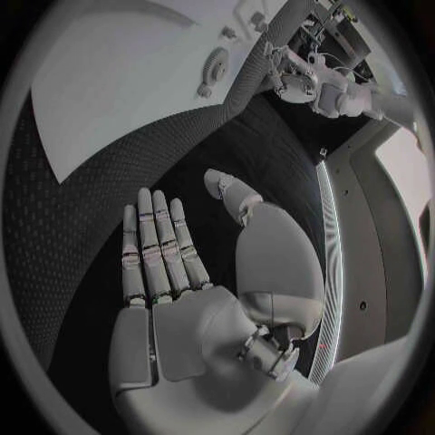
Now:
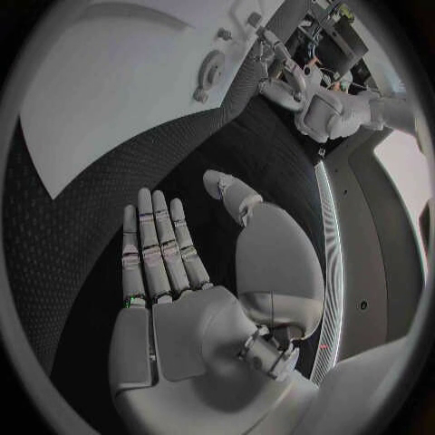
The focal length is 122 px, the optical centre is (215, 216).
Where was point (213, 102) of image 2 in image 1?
[216, 98]
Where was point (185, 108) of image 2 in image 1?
[189, 103]
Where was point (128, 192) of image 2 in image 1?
[131, 183]
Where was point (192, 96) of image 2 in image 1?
[196, 91]
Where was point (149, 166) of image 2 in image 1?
[153, 159]
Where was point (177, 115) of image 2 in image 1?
[181, 109]
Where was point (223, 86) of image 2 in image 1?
[226, 83]
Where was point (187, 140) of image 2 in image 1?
[190, 135]
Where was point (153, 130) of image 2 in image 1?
[158, 123]
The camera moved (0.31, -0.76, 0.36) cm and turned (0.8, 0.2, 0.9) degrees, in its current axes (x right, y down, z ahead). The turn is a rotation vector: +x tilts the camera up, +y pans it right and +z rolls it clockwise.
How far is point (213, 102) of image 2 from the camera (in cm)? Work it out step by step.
Same point in image 1: (216, 98)
Lens distortion: too large to triangulate
Depth by eye ≈ 25.3 cm
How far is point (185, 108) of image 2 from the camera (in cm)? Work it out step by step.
Same point in image 1: (189, 103)
Lens distortion: too large to triangulate
Depth by eye ≈ 17.8 cm
